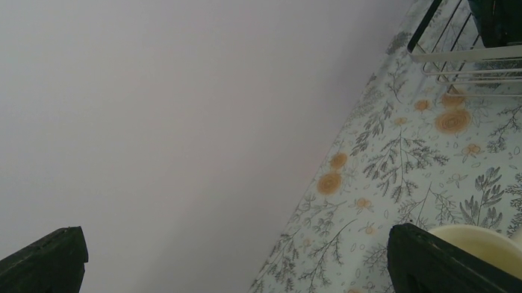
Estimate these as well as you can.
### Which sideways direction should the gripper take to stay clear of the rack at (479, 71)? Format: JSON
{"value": "left"}

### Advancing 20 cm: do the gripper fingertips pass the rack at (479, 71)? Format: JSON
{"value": false}

